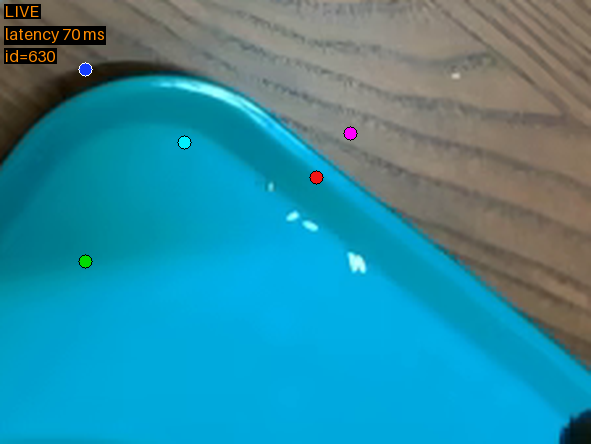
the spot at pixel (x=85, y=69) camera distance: 23 centimetres
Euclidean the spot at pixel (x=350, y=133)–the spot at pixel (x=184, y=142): 5 centimetres
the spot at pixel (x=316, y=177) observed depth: 25 centimetres
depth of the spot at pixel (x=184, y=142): 25 centimetres
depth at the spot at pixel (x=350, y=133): 26 centimetres
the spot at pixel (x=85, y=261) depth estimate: 25 centimetres
